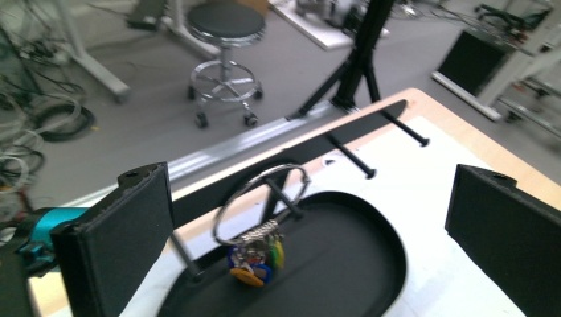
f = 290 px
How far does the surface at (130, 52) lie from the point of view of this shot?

65.6in

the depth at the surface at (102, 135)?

48.4in

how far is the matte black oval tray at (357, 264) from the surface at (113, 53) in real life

71.3in

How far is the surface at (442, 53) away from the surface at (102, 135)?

101.1in

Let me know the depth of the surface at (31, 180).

40.9in

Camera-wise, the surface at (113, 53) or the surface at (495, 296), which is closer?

the surface at (495, 296)

